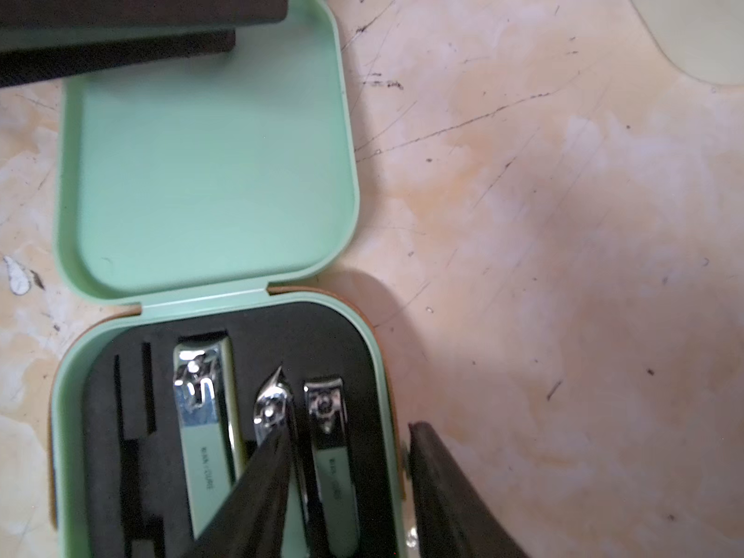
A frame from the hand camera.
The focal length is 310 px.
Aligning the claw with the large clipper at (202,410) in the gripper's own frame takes 1.9 inches left and 0.2 inches up.
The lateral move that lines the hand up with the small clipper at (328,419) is 0.2 inches left.
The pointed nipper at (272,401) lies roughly 1.1 inches from the fingertips.
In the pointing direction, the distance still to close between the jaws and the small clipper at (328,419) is 0.4 inches.
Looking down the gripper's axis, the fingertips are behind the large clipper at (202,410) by 0.4 inches.
